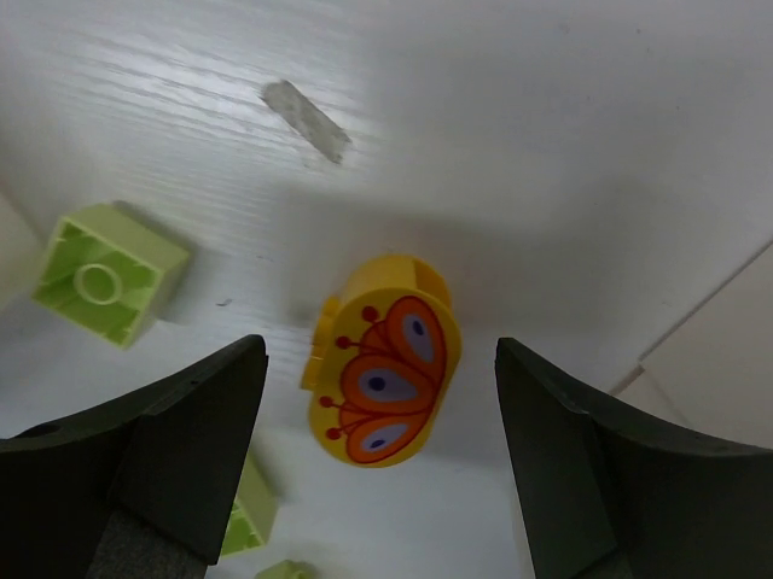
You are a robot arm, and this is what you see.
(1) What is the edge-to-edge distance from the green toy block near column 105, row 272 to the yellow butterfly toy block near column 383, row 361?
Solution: About 4.5 cm.
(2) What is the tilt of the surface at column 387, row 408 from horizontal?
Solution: About 1°.
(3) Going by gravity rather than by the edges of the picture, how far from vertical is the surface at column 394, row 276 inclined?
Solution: About 1°.
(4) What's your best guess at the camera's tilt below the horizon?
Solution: About 69°.
